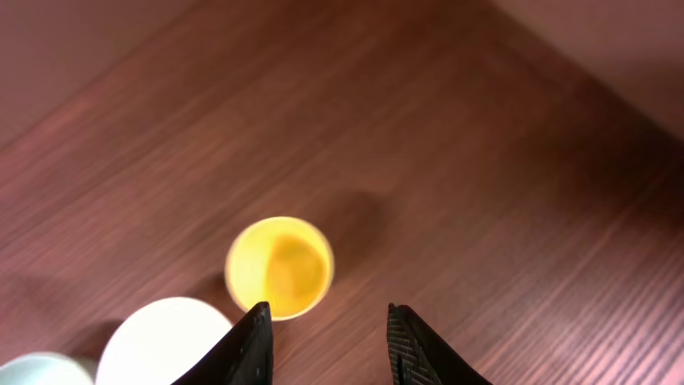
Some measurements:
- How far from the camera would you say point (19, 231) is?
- ~36.3 centimetres.
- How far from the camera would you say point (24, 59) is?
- ~34.5 centimetres.
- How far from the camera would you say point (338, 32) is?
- ~41.7 centimetres.
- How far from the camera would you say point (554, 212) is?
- ~34.2 centimetres.
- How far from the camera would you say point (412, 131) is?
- ~37.5 centimetres.
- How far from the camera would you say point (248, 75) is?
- ~40.5 centimetres.
